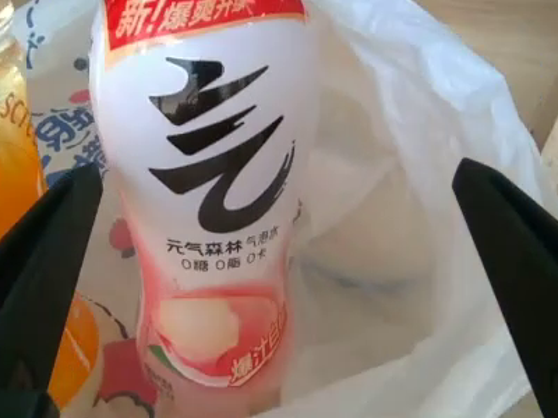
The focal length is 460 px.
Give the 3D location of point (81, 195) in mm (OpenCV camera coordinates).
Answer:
(-47, -3, 105)

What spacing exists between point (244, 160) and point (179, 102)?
0.91 inches

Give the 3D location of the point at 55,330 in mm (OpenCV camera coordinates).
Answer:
(-44, 24, 88)

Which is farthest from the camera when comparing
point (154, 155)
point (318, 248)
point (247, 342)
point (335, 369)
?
point (318, 248)

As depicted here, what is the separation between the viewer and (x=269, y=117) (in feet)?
0.372

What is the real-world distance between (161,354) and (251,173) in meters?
0.089

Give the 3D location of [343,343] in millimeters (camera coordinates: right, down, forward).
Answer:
(30, 63, 218)

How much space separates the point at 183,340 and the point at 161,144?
8.0 cm

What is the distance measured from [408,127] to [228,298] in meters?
0.098

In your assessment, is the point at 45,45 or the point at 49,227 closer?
the point at 49,227

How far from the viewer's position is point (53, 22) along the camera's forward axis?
0.606 ft

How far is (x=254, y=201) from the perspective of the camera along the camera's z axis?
128 millimetres

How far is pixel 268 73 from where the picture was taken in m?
0.107

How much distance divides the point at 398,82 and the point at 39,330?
0.153 meters

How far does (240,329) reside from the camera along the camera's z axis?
0.162 metres

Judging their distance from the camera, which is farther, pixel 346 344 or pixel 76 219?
pixel 346 344

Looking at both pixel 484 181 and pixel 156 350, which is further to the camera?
pixel 156 350

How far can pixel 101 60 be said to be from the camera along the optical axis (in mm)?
107

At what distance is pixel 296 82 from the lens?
0.114 m

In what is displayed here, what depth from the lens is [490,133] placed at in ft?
0.519

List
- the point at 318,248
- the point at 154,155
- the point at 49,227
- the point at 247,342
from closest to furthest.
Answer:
the point at 49,227
the point at 154,155
the point at 247,342
the point at 318,248

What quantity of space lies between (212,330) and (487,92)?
126 mm

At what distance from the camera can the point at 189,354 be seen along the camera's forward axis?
16.4 cm
